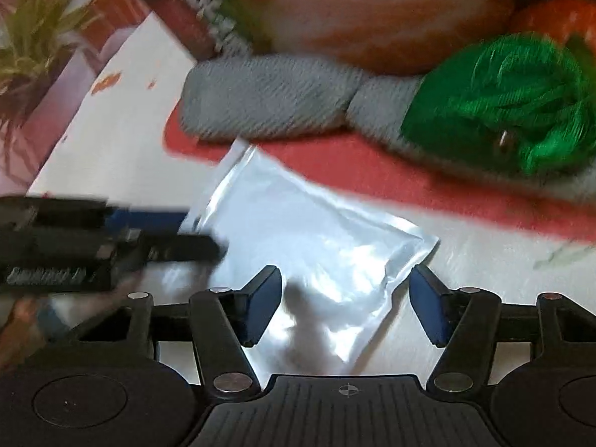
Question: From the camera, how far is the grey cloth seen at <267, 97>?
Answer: ~0.224 metres

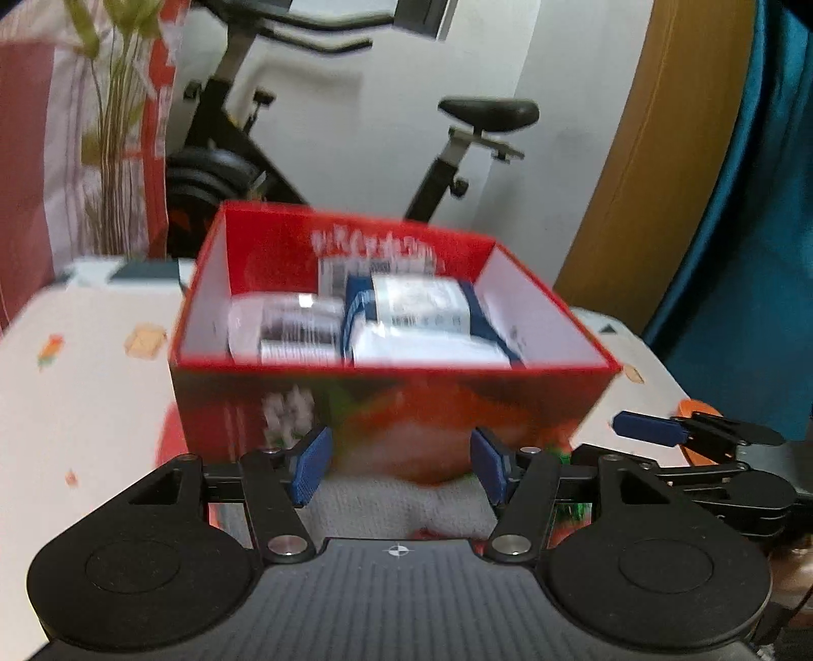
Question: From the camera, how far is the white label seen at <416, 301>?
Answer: ~0.357 metres

